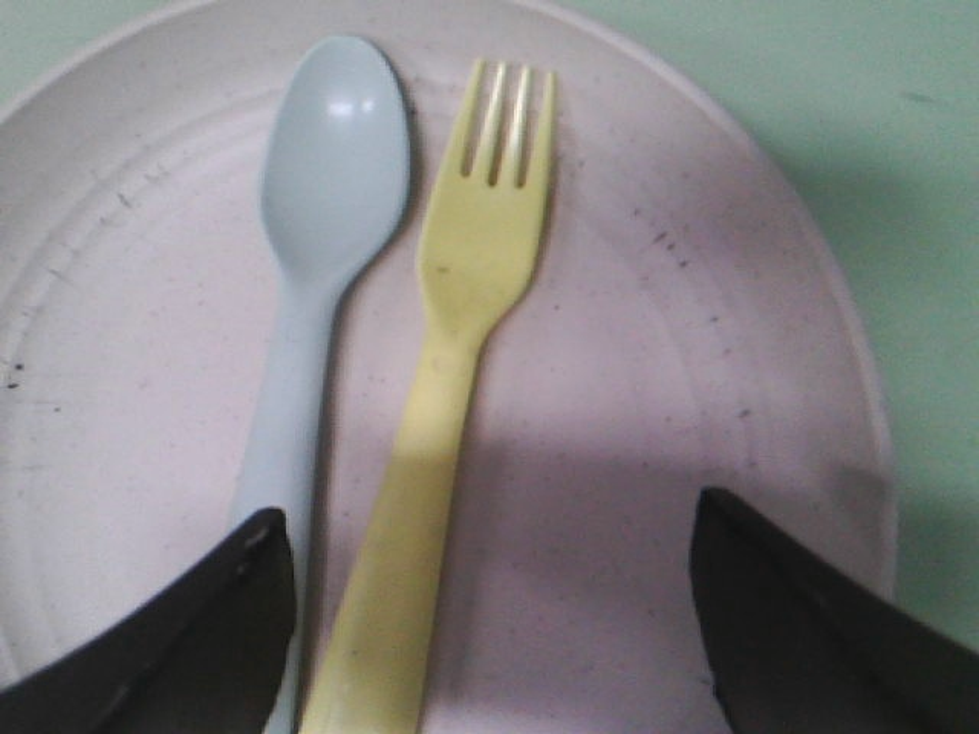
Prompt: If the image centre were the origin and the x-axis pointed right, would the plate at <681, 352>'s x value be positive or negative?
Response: Positive.

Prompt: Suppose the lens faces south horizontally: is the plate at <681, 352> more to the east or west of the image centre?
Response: West.

